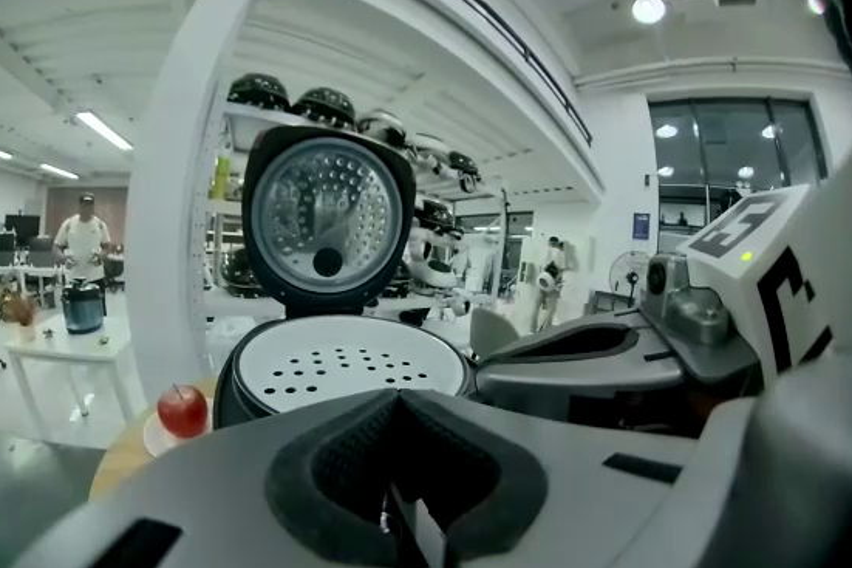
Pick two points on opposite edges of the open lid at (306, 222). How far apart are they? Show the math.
Actual size ≈ 25.7 cm
Edges: (241, 222), (412, 222)
Size in the image = 412 - 241 = 171 px
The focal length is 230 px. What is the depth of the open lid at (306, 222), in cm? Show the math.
Distance from the camera = focal length · actual size / size in the image = 230 · 25.7 / 171 = 34.6 cm
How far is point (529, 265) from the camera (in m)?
4.09
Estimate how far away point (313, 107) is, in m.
0.88
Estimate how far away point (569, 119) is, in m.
1.99
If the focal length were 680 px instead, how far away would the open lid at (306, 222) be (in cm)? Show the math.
Distance from the camera = focal length · actual size / size in the image = 680 · 25.7 / 171 = 102.2 cm
